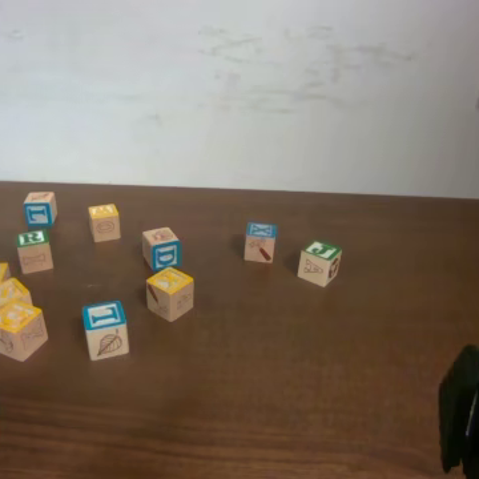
Drag the leaf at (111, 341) horizontally toward the nearest side edge of the frame. Which of its sides is at the back, left or right?

Right

If this photo were printed and then turned round through a full circle, which side would the leaf be on, left or right?

Left

